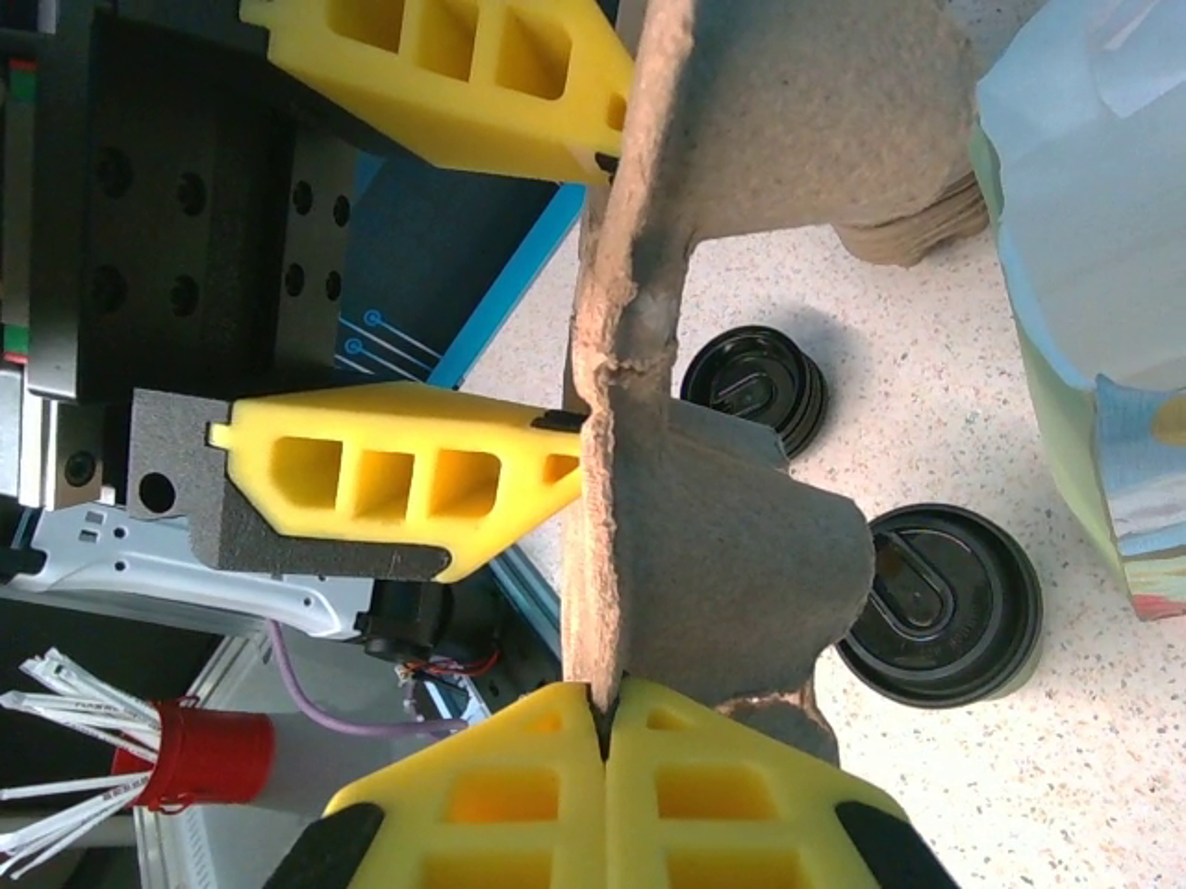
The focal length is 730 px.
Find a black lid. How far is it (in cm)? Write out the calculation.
Location: (949, 625)
Endpoints: (920, 705), (973, 514)
Apparent size = √((973 - 920)² + (705 - 514)²) = 198 px
Real size ≈ 8.5 cm
Distance from the camera = focal length · real size / apparent size = 730 · 8.5 / 198 = 31.3 cm
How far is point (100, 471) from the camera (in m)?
0.119
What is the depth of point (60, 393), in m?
0.102
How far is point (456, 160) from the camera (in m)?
0.132
